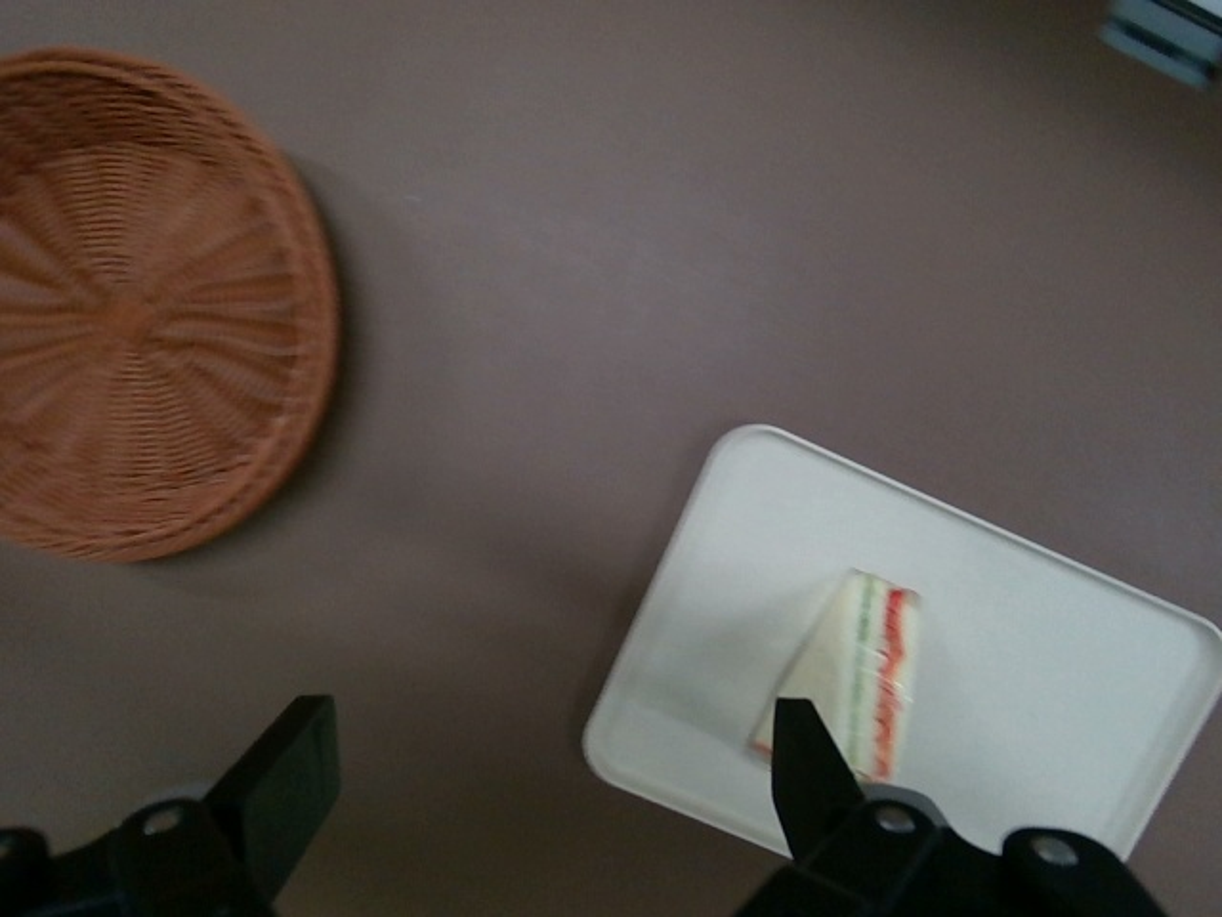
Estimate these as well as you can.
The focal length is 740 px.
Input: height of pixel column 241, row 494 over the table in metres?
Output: Its height is 0.049 metres.
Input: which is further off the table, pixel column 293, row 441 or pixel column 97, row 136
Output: It's pixel column 293, row 441.
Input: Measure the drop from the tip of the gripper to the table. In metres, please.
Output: The tips are 0.329 metres up.
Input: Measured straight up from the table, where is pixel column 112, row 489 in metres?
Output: Its height is 0.021 metres.
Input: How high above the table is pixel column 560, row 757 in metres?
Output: Its height is 0.000 metres.
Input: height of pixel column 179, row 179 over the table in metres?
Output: Its height is 0.016 metres.
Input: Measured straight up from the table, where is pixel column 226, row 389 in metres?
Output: It's 0.015 metres up.
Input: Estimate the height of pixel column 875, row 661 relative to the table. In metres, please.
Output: It's 0.042 metres up.
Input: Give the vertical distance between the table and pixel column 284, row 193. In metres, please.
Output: Its height is 0.057 metres.
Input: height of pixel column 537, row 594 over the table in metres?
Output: Its height is 0.000 metres.
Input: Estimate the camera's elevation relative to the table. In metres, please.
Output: It's 0.486 metres up.
